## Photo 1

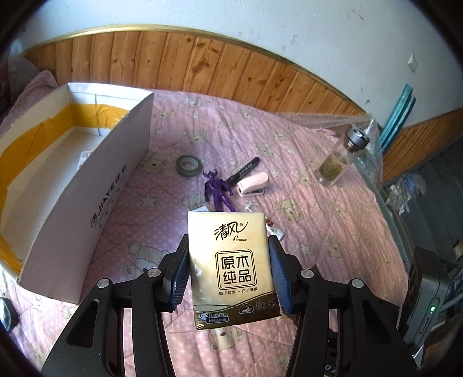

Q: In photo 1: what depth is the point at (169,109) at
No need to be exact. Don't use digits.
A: Four hundred thirty-six millimetres
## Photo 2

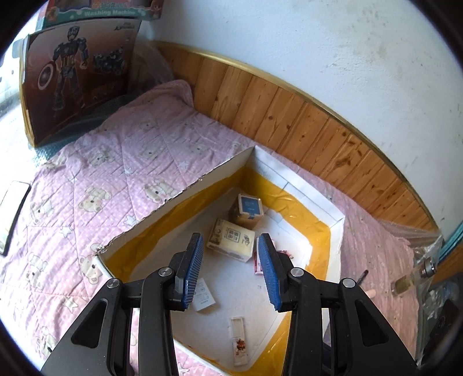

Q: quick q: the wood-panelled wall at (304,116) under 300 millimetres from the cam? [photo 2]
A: No
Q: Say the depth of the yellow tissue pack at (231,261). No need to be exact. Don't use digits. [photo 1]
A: Ninety-eight millimetres
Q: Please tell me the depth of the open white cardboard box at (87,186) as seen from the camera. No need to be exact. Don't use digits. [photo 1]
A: One hundred thirty-five millimetres
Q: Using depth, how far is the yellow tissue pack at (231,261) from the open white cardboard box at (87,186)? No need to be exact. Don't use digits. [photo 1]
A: One hundred fifty-three millimetres
